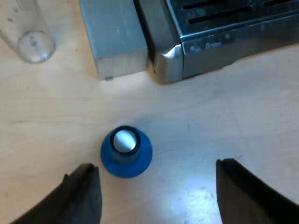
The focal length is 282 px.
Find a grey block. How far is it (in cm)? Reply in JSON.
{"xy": [114, 35], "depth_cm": 26.2}
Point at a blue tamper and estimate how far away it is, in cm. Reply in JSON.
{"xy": [125, 152], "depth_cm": 21.5}
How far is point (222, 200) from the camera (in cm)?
11.9
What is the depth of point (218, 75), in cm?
31.5
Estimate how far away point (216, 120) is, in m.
0.300
